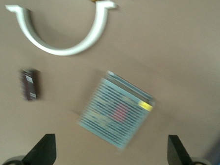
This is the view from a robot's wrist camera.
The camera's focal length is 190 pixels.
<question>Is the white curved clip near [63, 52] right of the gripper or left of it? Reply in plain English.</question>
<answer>To grasp the white curved clip near [63, 52], the jaws have to slide left.</answer>
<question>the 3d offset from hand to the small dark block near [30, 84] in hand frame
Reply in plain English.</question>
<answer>The move that takes the tool tip to the small dark block near [30, 84], in its own frame, is 0.177 m left, 0.020 m up and 0.217 m forward.</answer>
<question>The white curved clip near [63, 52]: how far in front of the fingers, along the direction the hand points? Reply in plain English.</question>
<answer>The forward offset of the white curved clip near [63, 52] from the gripper's fingertips along the gripper's axis is 0.198 m.</answer>
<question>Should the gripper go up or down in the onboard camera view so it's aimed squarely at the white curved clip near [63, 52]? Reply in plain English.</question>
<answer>Pointing the TCP at the white curved clip near [63, 52] means moving it in the image up.</answer>
